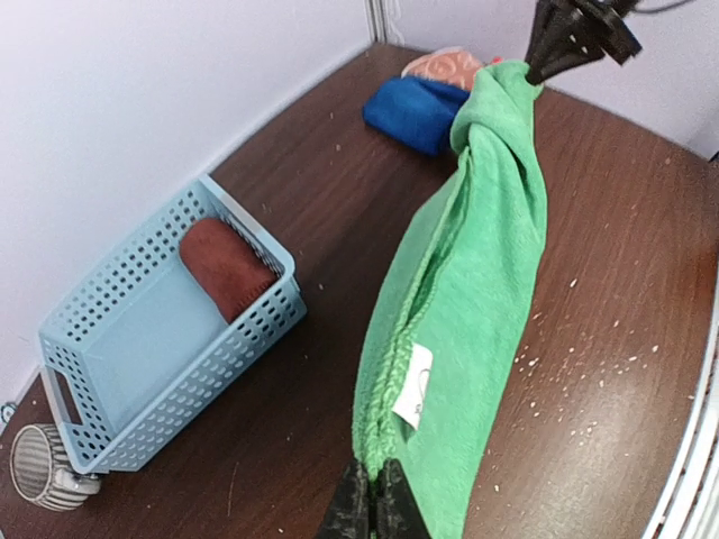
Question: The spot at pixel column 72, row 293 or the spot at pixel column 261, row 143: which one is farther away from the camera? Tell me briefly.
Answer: The spot at pixel column 261, row 143 is further away.

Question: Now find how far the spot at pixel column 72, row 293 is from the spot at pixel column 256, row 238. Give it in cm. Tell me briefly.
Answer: 25.4 centimetres

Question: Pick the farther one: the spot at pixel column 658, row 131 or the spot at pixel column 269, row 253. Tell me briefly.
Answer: The spot at pixel column 658, row 131 is the farther one.

